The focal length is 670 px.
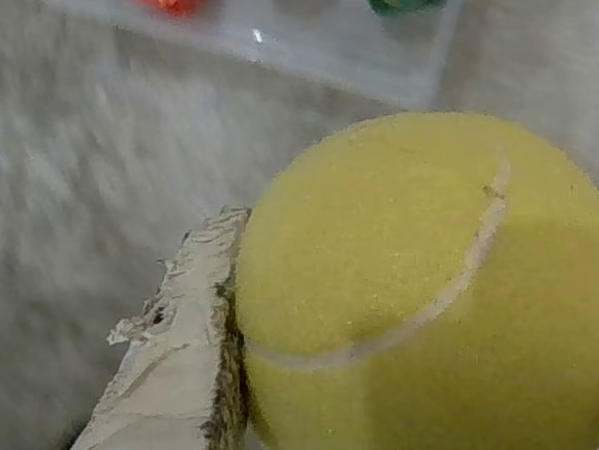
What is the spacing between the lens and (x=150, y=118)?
0.555 metres

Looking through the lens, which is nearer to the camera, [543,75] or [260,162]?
[543,75]

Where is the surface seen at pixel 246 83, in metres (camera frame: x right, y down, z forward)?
(-0.041, -0.109, 0.531)

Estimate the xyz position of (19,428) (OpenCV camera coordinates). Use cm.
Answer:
(-27.9, 20.4, 67.2)

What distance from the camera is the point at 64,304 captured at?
0.620 meters

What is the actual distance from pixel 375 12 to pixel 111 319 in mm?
351

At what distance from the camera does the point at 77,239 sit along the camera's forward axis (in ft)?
1.965

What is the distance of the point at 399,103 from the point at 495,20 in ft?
0.300

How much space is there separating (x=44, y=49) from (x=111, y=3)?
2.69 inches

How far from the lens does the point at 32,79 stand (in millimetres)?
567

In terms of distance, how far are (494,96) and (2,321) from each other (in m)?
0.484

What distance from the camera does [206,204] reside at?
56.3cm

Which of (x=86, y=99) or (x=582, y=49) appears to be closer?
(x=582, y=49)

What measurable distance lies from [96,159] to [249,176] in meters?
0.131

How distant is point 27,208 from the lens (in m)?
0.601

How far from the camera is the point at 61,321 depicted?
2.053ft

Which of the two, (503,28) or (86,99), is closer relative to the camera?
(503,28)

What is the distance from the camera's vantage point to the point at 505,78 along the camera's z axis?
487 mm

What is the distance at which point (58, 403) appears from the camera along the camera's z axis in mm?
654

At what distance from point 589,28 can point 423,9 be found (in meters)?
0.119

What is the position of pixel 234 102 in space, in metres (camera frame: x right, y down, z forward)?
(-0.050, -0.095, 0.537)
